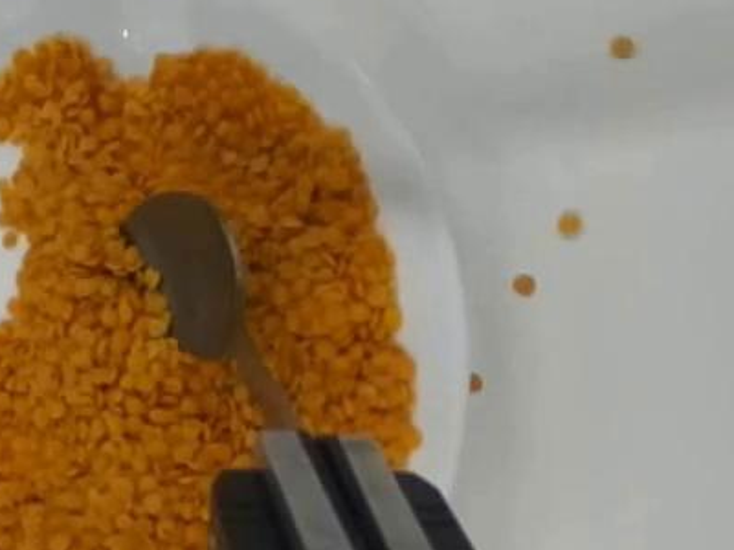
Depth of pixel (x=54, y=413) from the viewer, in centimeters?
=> Roughly 26.8 cm from the viewpoint.
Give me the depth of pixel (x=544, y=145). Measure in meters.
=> Estimated at 0.262 m.
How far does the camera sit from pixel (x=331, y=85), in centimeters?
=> I'd say 26.1 cm.
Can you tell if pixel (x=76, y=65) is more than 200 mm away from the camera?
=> Yes
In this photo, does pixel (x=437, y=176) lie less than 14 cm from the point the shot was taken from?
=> No
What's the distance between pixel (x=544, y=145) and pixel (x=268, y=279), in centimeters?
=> Close to 5.9 cm.
